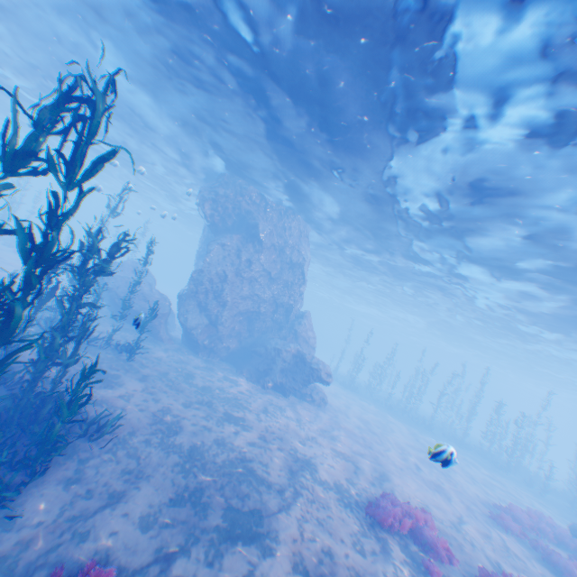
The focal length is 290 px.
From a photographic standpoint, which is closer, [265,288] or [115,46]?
[115,46]

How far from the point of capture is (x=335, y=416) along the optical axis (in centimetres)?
1923

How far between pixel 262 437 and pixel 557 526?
15992mm

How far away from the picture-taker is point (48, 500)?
6105mm

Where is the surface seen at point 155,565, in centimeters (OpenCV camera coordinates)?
(-252, 526, 547)

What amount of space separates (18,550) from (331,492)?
796 centimetres

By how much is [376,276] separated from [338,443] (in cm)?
2028

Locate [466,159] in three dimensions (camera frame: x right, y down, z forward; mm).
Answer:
(6587, -4786, 10672)

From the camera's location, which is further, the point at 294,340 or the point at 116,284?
the point at 294,340

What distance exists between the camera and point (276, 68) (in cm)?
1041

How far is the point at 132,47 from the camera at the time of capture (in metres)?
12.7

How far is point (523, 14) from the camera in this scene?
625cm

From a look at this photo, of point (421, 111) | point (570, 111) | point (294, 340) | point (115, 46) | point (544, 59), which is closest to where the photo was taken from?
point (544, 59)

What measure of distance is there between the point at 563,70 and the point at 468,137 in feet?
9.55

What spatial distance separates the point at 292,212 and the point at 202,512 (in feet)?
66.6

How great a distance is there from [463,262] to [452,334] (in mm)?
29725

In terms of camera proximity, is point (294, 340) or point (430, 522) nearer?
point (430, 522)

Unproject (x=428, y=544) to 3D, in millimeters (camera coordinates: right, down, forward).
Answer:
(4260, 7793, 8766)

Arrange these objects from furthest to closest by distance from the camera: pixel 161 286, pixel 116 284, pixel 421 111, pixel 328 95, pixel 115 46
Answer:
pixel 161 286, pixel 116 284, pixel 115 46, pixel 328 95, pixel 421 111

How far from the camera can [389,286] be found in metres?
32.8

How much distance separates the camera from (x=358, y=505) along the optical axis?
9.55 m

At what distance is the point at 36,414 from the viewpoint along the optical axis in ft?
25.3

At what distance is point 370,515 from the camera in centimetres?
903
